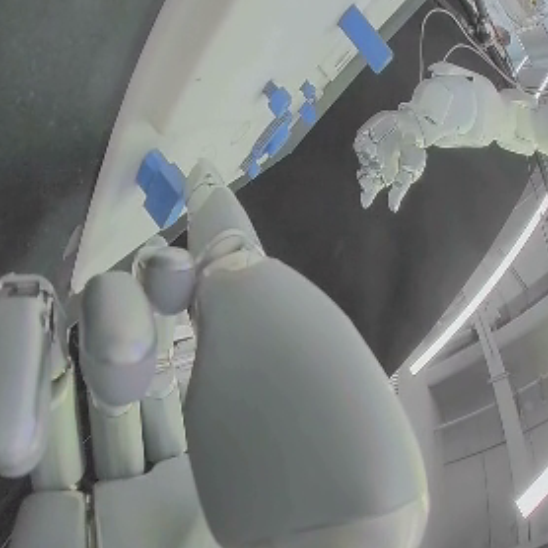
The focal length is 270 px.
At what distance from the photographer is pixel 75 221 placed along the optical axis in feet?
0.326

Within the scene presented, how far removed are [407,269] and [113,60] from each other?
145.1 centimetres

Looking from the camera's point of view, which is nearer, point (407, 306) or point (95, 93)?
point (95, 93)

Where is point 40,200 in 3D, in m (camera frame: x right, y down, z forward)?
(-0.083, -0.023, 0.070)

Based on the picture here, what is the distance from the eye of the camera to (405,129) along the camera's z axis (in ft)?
1.164

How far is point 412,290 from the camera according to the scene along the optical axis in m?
1.334

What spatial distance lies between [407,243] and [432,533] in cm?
214.0

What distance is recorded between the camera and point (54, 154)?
0.211 ft

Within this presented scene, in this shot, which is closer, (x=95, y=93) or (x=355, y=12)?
(x=95, y=93)

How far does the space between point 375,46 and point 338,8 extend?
0.032 meters

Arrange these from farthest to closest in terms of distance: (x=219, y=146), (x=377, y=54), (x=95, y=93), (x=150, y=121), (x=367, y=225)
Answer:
(x=367, y=225), (x=219, y=146), (x=377, y=54), (x=150, y=121), (x=95, y=93)

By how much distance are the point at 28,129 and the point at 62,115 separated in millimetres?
11

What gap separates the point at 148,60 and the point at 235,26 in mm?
30

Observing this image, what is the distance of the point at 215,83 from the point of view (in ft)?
0.295

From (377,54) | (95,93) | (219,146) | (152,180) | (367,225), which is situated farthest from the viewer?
(367,225)

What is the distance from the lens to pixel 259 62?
0.104 m

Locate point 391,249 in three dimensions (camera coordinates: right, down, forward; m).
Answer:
(0.593, -0.102, 1.288)

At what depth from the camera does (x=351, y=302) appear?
1356mm

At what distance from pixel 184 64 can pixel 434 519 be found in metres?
2.946

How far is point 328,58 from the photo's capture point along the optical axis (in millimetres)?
222

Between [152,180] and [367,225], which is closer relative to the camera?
[152,180]

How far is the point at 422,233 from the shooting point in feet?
4.146

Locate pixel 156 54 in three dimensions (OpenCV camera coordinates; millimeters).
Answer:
(-36, -58, 70)
